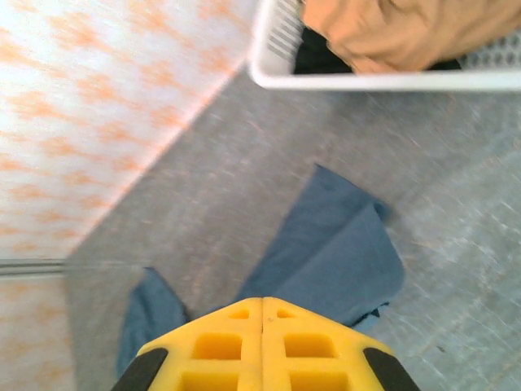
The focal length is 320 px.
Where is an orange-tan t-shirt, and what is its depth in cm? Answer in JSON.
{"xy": [391, 28], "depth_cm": 29.3}
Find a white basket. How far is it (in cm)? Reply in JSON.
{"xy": [366, 80], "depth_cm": 28.0}
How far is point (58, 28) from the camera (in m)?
0.398
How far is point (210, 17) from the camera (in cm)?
45.8
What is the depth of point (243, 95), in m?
0.518
